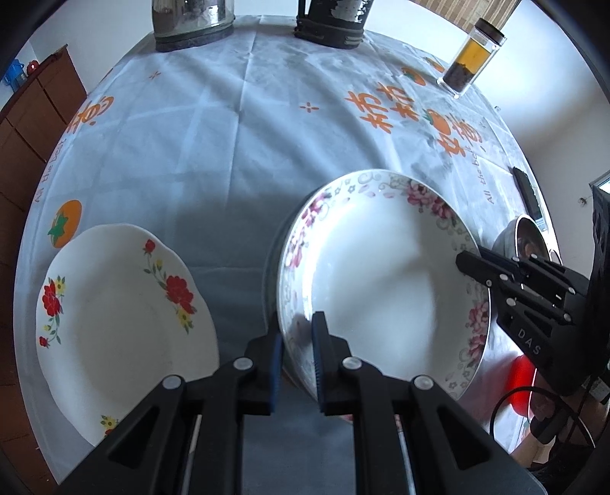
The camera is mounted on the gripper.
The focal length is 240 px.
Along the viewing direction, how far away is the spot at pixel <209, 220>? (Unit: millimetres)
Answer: 168 mm
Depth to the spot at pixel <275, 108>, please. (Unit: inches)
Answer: 8.3 in
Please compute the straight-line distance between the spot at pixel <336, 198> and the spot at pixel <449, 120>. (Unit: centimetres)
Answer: 31.8 cm
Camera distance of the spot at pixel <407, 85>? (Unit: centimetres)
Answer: 27.9 cm
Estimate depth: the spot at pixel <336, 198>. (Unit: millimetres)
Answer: 146 mm
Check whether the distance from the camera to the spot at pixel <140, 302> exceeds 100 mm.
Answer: yes
